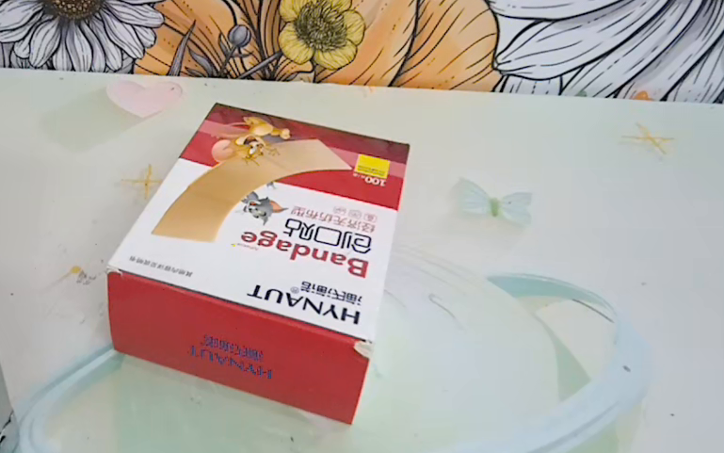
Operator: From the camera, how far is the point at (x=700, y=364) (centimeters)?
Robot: 31.6 centimeters.
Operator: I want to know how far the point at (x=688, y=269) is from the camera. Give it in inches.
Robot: 14.4 inches.
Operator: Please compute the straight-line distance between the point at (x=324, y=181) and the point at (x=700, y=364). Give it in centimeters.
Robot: 18.0 centimeters.
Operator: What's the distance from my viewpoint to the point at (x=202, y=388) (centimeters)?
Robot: 24.5 centimeters.
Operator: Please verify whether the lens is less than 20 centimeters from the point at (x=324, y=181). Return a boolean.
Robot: False
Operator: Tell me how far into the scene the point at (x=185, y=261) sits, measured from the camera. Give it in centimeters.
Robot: 23.2 centimeters.
